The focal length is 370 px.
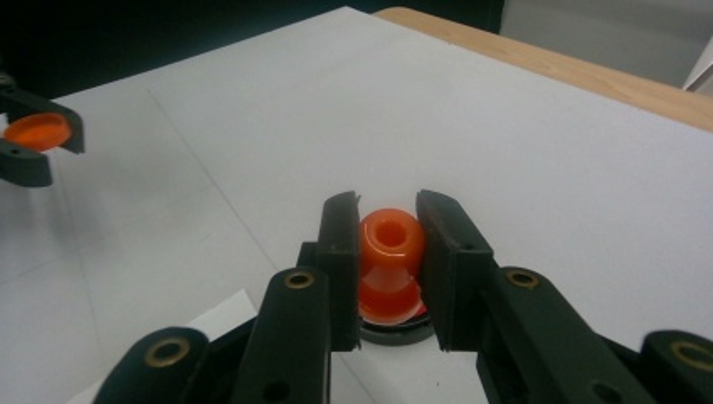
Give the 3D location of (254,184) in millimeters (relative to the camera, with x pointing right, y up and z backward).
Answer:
(-72, 12, -261)

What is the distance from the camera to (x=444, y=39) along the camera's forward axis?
0.450m

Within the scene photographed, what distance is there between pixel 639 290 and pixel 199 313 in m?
0.222

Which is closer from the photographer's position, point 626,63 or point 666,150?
point 666,150

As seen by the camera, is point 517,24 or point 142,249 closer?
point 142,249

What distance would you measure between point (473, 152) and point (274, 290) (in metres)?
0.230

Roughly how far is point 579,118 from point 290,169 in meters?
0.228

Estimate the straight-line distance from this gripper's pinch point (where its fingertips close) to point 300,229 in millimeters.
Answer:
122

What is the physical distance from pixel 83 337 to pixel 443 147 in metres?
0.248

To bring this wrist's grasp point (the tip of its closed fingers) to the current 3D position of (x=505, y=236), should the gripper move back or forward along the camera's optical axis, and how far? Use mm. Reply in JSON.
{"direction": "forward", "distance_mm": 97}

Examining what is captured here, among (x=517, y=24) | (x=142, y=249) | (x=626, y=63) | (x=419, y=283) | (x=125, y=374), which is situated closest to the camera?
(x=125, y=374)

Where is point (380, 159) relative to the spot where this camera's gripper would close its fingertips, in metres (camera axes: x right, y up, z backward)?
(0.010, 0.038, -0.156)

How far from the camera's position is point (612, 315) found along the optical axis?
171mm

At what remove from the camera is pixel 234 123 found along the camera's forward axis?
321 mm

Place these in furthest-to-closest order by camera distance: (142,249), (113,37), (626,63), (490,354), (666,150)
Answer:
(626,63), (113,37), (666,150), (142,249), (490,354)

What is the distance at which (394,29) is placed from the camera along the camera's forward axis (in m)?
0.444

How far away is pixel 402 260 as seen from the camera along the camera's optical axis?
3.54 inches

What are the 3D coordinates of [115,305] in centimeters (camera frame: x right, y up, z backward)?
(-13.1, -5.7, -19.8)

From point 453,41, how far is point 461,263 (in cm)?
43.9

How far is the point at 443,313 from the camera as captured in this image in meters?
0.078

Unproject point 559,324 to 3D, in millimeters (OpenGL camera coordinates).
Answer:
(32, -19, -57)

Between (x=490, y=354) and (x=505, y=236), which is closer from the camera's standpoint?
(x=490, y=354)

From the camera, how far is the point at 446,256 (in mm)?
76

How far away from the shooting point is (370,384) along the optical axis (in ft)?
0.519

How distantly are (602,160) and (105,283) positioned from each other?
324mm

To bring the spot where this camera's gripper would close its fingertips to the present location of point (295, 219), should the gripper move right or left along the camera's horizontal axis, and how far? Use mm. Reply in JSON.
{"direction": "left", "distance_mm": 47}

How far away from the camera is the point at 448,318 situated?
77 mm
